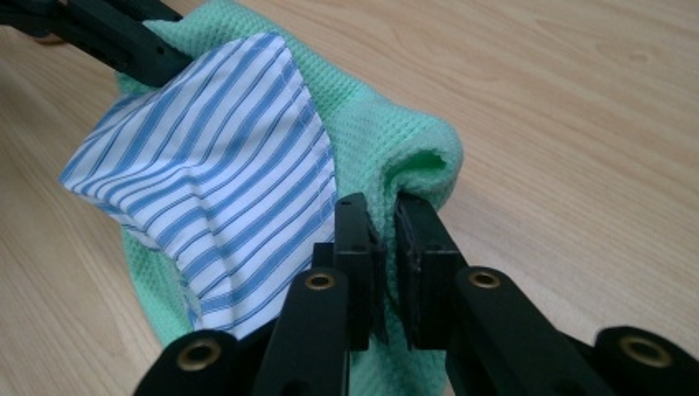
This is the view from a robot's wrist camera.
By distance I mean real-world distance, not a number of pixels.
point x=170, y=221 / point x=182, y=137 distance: 3 cm
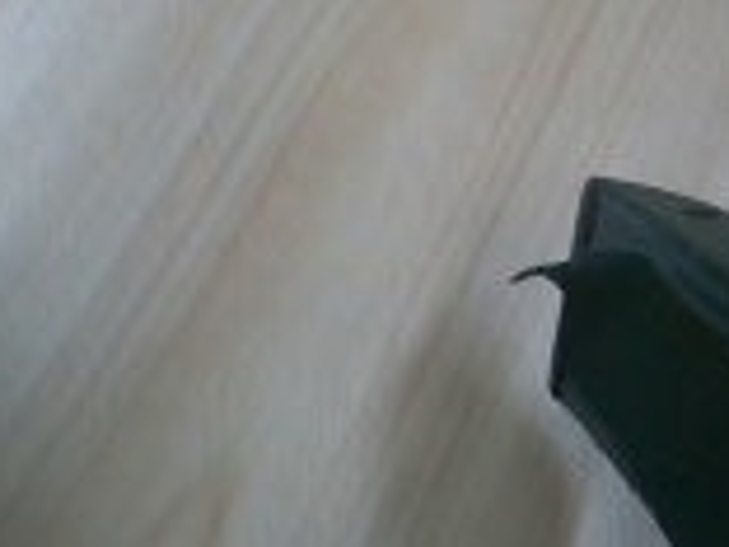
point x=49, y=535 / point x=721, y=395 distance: 6 cm
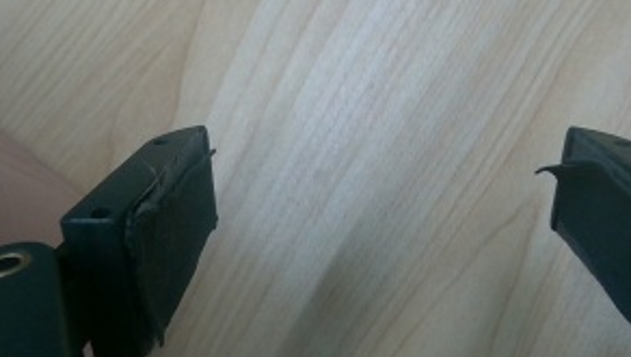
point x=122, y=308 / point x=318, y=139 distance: 8 cm
